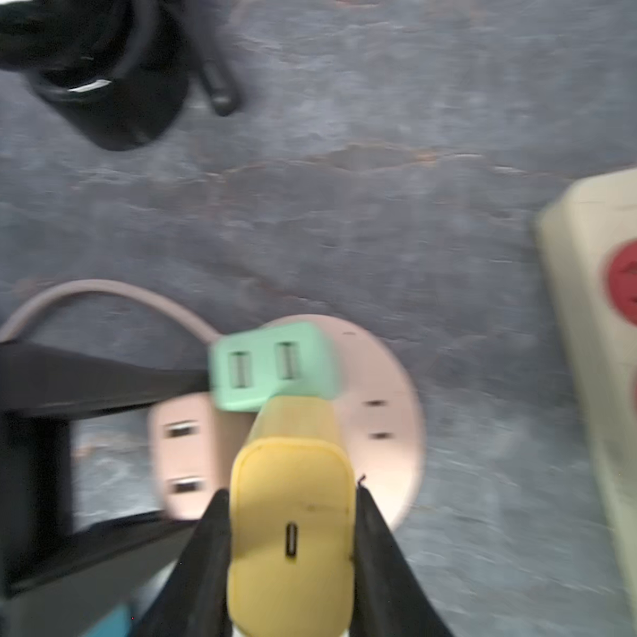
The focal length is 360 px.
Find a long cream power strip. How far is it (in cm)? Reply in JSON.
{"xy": [631, 266], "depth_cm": 15.1}
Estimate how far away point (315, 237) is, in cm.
21.2
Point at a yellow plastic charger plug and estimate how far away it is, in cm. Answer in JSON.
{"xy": [291, 479], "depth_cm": 8.0}
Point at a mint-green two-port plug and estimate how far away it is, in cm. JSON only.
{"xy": [270, 361], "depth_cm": 13.5}
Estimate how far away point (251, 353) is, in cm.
13.7
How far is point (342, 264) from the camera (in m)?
0.21
